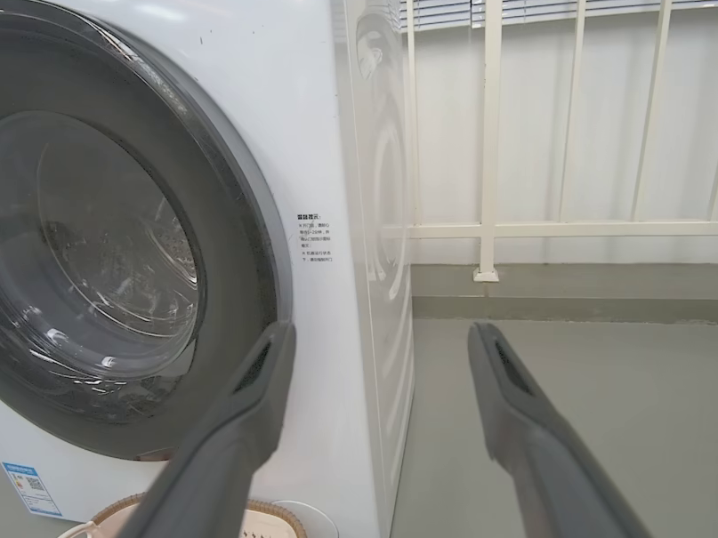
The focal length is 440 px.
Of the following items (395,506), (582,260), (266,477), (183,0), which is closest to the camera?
(183,0)

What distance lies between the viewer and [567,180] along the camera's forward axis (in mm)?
1200

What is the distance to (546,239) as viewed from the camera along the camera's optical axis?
1.338 metres

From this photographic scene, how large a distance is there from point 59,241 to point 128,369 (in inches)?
7.69

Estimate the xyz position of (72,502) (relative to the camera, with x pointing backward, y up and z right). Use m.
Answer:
(-0.656, -0.355, -0.435)

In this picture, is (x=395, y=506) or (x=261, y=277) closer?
(x=261, y=277)

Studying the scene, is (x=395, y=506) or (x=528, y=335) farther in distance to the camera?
(x=528, y=335)

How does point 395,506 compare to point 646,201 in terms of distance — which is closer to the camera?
point 395,506

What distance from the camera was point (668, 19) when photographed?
0.999 m

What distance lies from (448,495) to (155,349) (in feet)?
1.627

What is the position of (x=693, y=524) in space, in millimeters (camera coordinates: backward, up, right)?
(-605, -366, 478)

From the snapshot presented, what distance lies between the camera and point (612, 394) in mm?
900

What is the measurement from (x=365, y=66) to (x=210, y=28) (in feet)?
0.517

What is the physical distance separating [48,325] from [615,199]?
52.33 inches

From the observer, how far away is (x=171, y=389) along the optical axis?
49.3 centimetres

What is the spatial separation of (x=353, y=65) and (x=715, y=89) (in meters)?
1.166

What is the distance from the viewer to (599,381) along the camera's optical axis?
942 millimetres

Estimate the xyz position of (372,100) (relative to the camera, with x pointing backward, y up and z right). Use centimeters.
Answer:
(-47.8, 18.5, 1.3)

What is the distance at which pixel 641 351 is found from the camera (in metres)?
1.027

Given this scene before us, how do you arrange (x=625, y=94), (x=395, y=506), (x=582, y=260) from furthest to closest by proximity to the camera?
(x=582, y=260) → (x=625, y=94) → (x=395, y=506)

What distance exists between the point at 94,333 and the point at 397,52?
23.11 inches

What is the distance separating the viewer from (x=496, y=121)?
1.123 metres

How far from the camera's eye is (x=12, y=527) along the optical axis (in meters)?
0.710
